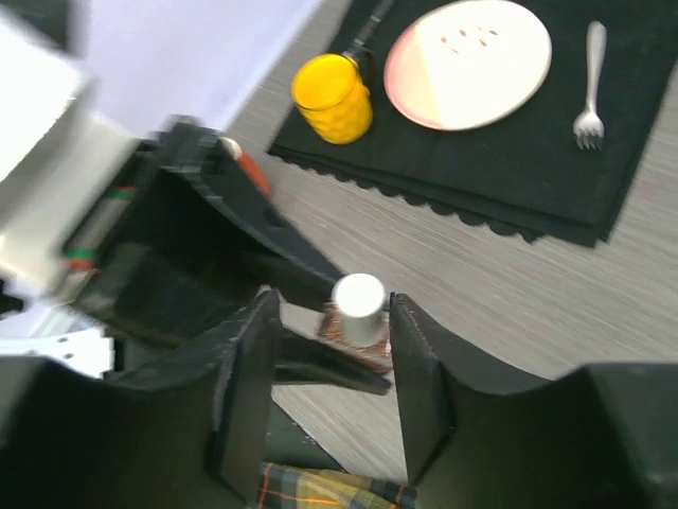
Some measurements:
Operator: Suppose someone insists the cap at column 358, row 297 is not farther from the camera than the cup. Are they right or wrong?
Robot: right
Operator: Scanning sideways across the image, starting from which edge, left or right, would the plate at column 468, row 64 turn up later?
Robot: left
